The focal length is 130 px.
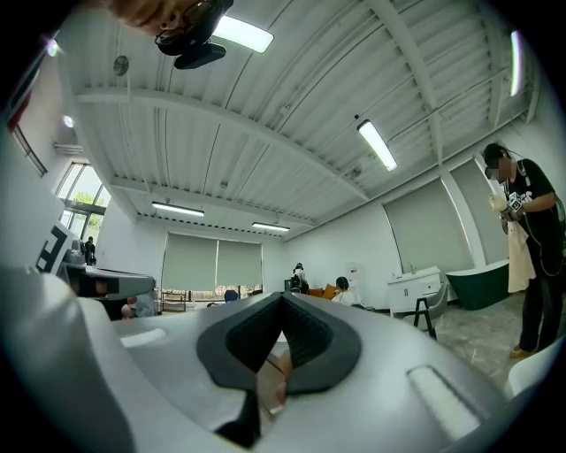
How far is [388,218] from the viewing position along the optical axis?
2.73 metres

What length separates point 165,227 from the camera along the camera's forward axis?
3.48 meters

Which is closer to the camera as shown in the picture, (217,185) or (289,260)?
(217,185)

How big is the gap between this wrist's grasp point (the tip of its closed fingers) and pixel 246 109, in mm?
1837

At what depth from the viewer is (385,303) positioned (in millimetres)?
2367

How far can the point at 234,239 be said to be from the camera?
469.2cm

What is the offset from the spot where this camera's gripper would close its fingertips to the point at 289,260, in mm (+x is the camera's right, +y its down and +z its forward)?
(246, 1303, 5233)

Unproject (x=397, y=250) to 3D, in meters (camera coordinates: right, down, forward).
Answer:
(2.547, 0.525, 2.434)

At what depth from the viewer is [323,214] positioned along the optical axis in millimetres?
4001

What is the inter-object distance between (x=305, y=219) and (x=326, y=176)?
1888 mm

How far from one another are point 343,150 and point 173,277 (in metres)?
5.32

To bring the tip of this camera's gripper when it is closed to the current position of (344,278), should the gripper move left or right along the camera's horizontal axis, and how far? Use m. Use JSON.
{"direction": "right", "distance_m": 0.917}

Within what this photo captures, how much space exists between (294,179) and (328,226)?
223.1 centimetres

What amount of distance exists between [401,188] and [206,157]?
4.04m

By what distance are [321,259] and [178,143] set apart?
14.491ft

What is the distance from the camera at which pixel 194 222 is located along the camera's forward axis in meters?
3.81

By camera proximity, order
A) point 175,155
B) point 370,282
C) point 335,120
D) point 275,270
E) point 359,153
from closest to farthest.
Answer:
point 335,120 < point 175,155 < point 359,153 < point 370,282 < point 275,270

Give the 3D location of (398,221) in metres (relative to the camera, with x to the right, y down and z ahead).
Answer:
(2.666, -0.134, 2.542)

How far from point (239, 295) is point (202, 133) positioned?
4665 mm

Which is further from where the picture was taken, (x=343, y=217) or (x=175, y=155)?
(x=343, y=217)

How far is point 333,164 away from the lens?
6.994 ft

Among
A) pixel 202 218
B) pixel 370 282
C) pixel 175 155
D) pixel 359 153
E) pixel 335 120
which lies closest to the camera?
pixel 335 120

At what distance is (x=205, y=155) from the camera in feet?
5.62

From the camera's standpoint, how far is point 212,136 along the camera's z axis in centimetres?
146.0

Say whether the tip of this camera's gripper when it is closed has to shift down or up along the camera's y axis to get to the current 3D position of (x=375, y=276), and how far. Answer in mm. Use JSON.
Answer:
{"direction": "down", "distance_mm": 1123}

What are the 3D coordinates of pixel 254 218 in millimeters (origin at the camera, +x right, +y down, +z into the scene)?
(-879, -277, 3908)

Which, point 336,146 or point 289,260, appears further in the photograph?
point 289,260
